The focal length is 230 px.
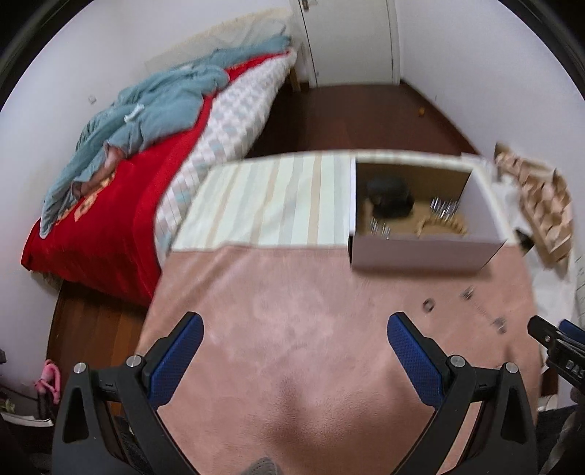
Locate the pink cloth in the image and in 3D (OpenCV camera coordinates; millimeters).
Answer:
[292,310], at (-2, 72, 250)

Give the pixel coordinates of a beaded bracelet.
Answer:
[442,223]

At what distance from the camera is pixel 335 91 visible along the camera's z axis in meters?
1.699

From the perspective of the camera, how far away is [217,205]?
0.374m

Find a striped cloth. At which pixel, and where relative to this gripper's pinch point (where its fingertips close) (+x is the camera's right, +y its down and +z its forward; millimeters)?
(270,204), offset (-37, -102, 213)

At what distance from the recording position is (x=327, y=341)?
0.736 feet

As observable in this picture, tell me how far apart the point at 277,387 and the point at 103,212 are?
1.674ft

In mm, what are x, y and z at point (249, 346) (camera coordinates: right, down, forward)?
(-52, 113, 235)

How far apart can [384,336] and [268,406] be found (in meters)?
0.145

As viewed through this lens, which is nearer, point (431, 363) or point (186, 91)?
point (431, 363)

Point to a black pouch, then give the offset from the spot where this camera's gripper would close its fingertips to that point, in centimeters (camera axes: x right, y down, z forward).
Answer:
(389, 197), offset (12.1, -9.9, 13.2)

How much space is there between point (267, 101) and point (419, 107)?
1399 millimetres

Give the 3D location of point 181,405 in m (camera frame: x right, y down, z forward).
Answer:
(-0.140, 0.194, 0.200)

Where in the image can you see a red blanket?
[109,212]

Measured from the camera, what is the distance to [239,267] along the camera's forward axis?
29.3 centimetres

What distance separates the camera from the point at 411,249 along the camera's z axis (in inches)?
8.18

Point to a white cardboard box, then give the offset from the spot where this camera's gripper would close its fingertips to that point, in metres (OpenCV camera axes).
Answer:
(420,252), offset (0.133, -0.030, 0.079)

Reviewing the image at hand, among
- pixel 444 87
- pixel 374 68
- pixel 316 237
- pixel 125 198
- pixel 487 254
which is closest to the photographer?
pixel 487 254

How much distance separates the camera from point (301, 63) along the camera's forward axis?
1.633 metres

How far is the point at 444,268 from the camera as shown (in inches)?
8.99

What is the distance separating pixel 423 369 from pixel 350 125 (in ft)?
4.947

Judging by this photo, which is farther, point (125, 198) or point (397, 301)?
point (125, 198)

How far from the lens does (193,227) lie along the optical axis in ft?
1.170
